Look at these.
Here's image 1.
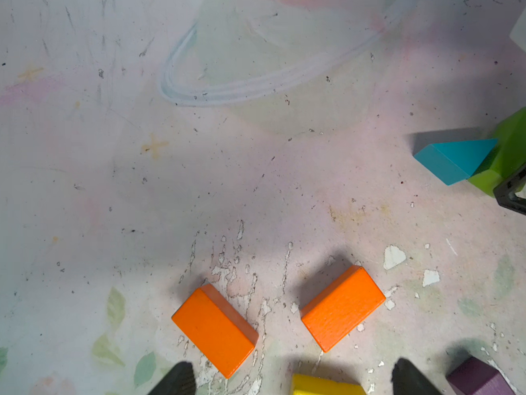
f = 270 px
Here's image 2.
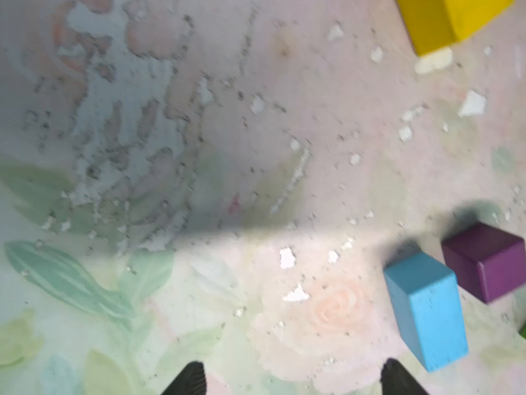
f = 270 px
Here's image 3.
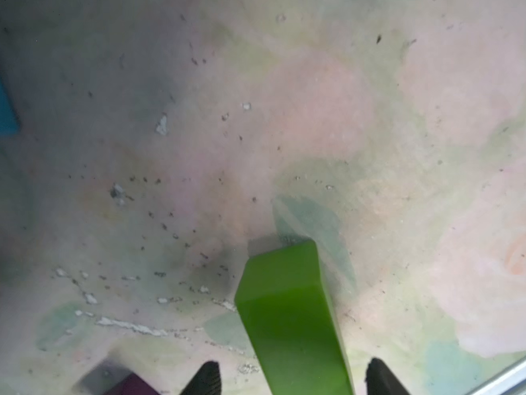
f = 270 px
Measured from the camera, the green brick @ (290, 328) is 0.083 m away.
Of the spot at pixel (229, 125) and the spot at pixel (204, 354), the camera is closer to the spot at pixel (229, 125).
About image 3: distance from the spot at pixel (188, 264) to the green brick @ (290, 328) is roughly 0.052 m
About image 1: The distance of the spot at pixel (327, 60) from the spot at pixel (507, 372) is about 0.295 m.
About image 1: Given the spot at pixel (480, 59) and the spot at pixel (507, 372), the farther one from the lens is the spot at pixel (480, 59).
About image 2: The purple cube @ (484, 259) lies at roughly 0.130 m from the camera.
